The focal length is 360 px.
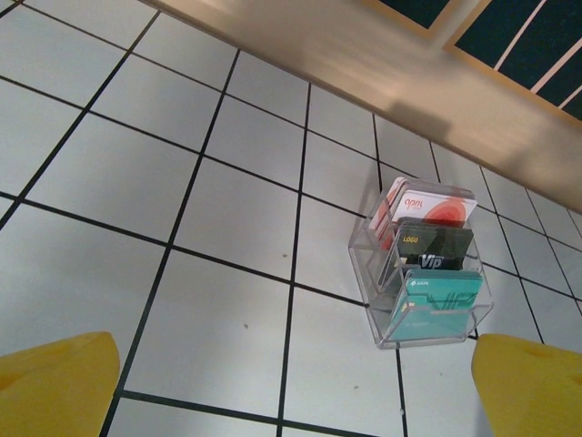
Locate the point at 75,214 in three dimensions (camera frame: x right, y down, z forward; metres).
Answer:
(-0.147, -0.004, 0.244)

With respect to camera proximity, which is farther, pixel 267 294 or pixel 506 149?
pixel 506 149

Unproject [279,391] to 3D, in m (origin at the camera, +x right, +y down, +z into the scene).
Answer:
(-0.006, 0.114, 0.238)

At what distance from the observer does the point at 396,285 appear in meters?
0.28

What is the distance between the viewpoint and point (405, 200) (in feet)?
0.96

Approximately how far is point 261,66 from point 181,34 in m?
0.10

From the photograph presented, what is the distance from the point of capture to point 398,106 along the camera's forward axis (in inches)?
21.05

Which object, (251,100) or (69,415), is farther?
(251,100)

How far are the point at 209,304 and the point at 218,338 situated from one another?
24 millimetres

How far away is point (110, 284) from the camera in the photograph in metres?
0.23

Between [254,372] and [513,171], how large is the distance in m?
0.58

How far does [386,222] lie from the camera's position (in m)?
0.30

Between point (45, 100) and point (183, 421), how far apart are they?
0.26 meters

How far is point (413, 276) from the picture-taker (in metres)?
0.28

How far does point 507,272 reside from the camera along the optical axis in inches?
16.98

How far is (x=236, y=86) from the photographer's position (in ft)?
1.32

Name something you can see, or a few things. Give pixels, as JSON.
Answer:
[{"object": "clear card rack", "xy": [423, 264]}]

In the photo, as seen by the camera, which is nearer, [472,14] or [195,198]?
[195,198]
